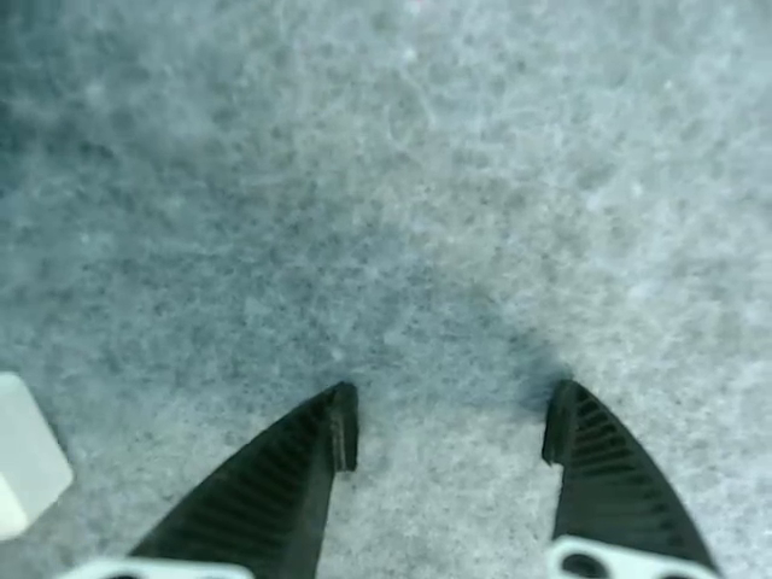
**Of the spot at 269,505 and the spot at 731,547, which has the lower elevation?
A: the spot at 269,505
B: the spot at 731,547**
B: the spot at 731,547

